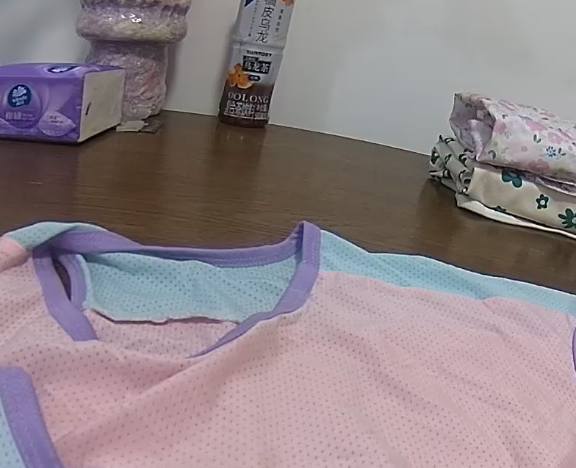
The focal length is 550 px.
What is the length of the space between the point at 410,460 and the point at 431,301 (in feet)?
0.419

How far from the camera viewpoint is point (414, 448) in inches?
7.30

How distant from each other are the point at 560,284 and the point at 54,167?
1.357 feet

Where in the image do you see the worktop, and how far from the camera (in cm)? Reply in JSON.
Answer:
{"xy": [278, 176], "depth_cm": 48.1}

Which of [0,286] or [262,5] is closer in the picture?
[0,286]

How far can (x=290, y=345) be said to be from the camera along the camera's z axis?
9.20 inches

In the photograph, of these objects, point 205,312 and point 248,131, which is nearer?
point 205,312

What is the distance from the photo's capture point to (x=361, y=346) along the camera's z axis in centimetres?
24.0

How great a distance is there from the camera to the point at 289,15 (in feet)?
2.042

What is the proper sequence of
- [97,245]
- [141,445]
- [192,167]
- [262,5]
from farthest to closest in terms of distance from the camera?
[262,5] → [192,167] → [97,245] → [141,445]

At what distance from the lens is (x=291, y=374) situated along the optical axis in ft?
0.701

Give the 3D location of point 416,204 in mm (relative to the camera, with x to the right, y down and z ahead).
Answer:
(114, -28, 480)

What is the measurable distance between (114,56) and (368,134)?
0.340 metres

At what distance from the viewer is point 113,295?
0.812 ft

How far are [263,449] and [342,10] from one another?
2.031 feet

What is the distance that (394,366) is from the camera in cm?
23.0

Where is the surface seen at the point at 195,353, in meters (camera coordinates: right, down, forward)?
(-0.038, 0.047, 0.217)

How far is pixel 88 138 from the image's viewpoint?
513 mm
